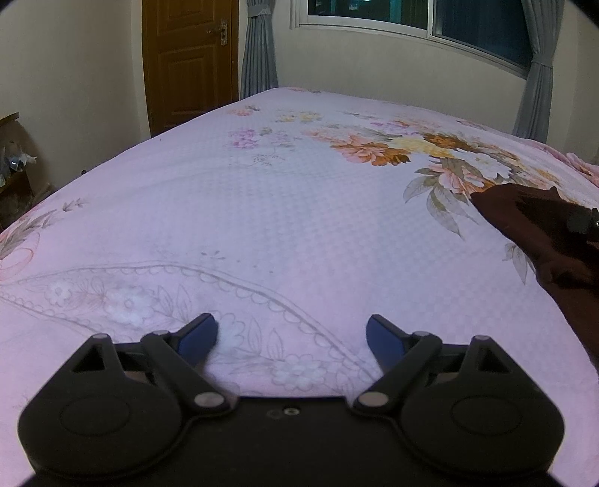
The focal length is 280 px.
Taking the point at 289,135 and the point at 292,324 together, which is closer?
the point at 292,324

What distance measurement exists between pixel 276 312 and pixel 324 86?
177.5 cm

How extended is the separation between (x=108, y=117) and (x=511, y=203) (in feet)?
7.509

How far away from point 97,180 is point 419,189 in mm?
368

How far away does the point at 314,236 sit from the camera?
0.633 ft

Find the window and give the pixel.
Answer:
(411, 14)

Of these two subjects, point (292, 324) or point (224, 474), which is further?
point (292, 324)

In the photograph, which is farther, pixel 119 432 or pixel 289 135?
pixel 289 135

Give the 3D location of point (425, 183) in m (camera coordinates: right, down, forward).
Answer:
(0.149, -0.079, 0.280)

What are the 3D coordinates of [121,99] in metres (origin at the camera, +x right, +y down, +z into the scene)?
(-1.321, -1.194, 1.605)

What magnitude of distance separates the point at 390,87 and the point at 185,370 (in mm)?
1850

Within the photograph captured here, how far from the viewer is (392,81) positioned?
4.629ft

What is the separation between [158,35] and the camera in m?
1.432

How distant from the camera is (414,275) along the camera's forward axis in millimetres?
164

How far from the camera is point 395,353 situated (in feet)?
0.333

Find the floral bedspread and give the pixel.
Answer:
[262, 224]

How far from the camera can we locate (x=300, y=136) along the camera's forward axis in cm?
38.5

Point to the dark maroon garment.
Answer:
(532,221)

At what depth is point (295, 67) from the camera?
1.492m

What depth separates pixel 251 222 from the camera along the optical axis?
20.4 centimetres

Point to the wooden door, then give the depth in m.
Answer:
(191, 63), 1.557 m
